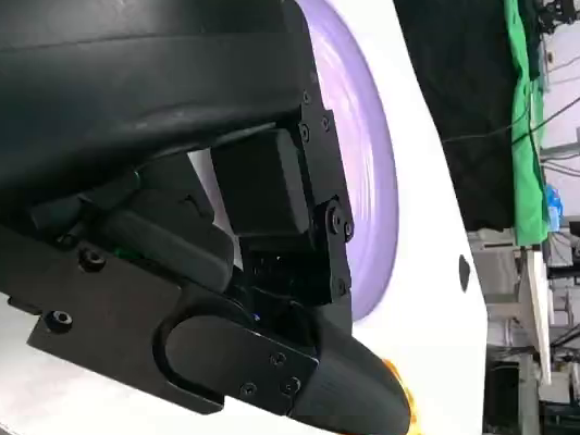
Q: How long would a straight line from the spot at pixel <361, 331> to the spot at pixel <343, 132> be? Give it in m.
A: approximately 0.145 m
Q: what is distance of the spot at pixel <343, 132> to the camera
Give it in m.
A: approximately 0.304 m
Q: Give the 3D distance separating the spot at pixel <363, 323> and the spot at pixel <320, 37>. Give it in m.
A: approximately 0.203 m
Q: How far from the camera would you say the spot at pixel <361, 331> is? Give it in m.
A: approximately 0.311 m
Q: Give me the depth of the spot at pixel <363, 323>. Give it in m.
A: approximately 0.316 m
